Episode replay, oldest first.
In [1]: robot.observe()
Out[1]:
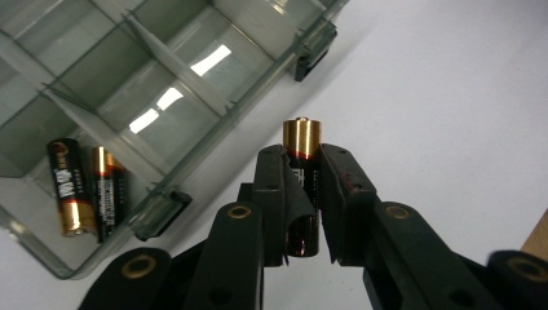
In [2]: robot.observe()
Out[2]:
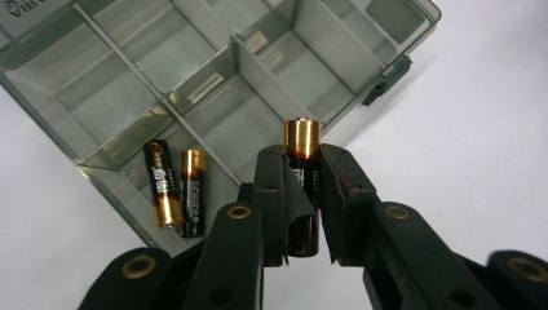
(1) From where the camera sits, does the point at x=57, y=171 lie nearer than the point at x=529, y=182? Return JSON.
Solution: {"result": true}
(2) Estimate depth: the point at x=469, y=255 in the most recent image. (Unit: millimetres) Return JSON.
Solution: {"result_mm": 179}
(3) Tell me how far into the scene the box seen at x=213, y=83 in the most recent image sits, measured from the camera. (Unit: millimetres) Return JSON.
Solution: {"result_mm": 164}
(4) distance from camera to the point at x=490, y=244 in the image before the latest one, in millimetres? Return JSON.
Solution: {"result_mm": 171}
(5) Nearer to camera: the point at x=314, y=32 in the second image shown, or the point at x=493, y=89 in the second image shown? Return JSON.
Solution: {"result": "point at x=314, y=32 in the second image shown"}
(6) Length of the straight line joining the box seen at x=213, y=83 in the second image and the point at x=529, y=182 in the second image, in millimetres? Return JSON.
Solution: {"result_mm": 221}
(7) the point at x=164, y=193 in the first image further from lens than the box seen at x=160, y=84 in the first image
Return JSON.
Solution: {"result": false}
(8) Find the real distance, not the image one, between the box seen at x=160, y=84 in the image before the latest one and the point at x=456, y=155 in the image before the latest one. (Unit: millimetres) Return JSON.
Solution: {"result_mm": 187}
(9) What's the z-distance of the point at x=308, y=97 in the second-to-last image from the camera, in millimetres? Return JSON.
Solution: {"result_mm": 170}
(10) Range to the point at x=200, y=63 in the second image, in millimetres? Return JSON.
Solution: {"result_mm": 179}
